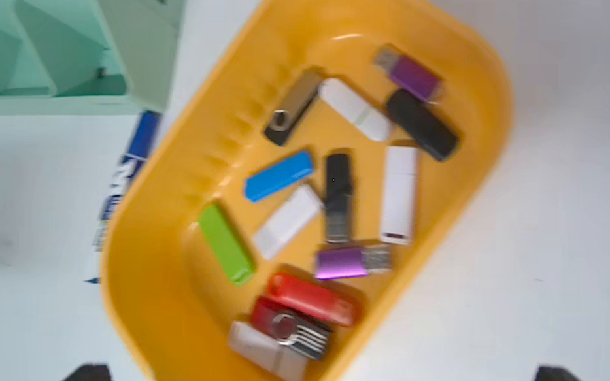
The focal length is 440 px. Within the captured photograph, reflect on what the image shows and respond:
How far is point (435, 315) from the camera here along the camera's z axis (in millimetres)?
263

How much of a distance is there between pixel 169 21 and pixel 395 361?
29.0 centimetres

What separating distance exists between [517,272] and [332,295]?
0.352ft

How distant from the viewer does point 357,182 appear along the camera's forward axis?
290 millimetres

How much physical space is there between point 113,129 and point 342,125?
20.5cm

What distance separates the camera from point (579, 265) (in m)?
0.24

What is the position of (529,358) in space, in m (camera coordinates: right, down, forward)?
(0.120, 0.082, 0.244)

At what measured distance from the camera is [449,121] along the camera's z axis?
0.27 metres

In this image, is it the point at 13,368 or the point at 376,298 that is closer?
the point at 376,298

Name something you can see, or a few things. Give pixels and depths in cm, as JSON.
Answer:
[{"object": "storage box", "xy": [157, 281], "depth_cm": 30.9}]

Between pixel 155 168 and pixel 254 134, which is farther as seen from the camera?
pixel 254 134

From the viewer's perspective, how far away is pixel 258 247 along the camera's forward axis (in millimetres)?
307

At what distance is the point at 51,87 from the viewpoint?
0.35m

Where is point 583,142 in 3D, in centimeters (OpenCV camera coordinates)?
(15.6, -2.6, 24.5)

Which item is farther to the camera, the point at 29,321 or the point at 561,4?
the point at 29,321

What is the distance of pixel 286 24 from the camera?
0.918ft

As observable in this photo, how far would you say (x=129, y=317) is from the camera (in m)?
0.28

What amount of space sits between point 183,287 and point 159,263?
0.02 metres
